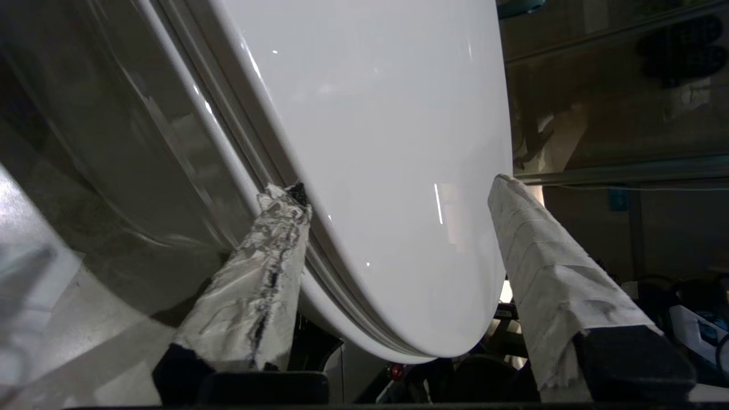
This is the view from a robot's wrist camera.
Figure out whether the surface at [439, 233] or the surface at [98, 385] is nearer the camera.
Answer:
The surface at [439, 233] sits closer.
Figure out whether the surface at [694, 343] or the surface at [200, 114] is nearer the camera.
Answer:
The surface at [200, 114] sits closer.
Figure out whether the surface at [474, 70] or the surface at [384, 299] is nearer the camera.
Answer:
The surface at [384, 299] sits closer.
